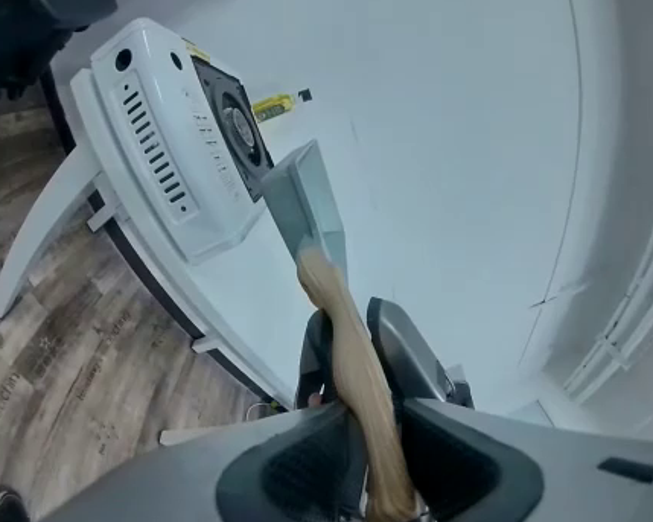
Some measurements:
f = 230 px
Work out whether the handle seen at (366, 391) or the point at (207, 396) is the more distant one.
My answer is the point at (207, 396).
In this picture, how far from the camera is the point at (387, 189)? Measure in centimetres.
86.3cm, roughly.
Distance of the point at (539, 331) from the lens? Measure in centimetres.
The point at (539, 331) sits about 136.9cm away.
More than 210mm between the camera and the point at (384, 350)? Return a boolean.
False
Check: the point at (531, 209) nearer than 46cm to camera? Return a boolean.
False
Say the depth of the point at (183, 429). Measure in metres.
Looks like 0.842m.
